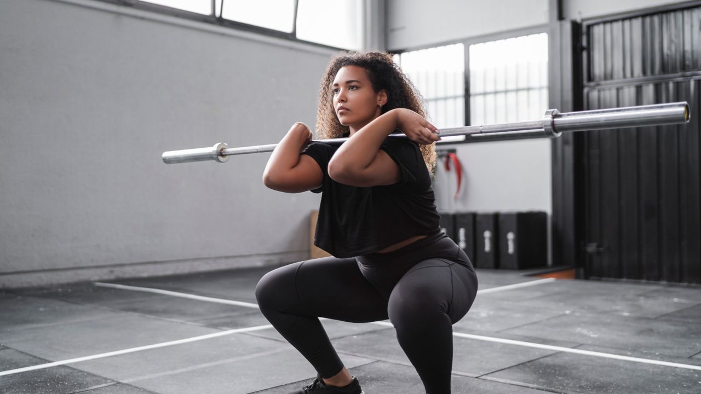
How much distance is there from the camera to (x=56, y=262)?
5.17 meters

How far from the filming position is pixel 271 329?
134 inches

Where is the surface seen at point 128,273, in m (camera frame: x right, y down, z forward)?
(-1.90, 0.65, 5.63)

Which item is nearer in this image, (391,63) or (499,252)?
(391,63)

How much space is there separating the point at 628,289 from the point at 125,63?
449 cm

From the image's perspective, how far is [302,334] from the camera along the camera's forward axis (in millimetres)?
1879

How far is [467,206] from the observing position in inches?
282

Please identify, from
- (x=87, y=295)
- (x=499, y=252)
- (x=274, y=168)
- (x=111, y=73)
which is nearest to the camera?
(x=274, y=168)

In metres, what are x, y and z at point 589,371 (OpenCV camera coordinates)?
(0.90, 0.65, 2.47)

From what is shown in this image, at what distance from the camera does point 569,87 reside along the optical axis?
20.3ft

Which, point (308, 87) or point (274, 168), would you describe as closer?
point (274, 168)

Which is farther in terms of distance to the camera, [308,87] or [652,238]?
[308,87]

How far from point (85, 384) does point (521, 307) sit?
2698 mm

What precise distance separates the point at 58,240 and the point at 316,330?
13.0ft

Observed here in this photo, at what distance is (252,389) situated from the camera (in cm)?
225

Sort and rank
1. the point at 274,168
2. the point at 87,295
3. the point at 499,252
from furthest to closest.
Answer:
the point at 499,252, the point at 87,295, the point at 274,168

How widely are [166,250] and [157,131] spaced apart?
107 centimetres

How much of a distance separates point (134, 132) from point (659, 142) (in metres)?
4.46

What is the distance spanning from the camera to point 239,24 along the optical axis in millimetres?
6430

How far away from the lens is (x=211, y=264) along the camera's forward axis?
6234 mm

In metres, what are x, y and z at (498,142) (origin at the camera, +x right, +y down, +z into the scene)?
(1.54, -0.57, 6.85)

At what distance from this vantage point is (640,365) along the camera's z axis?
2557 mm

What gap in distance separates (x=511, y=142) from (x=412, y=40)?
1.75 m
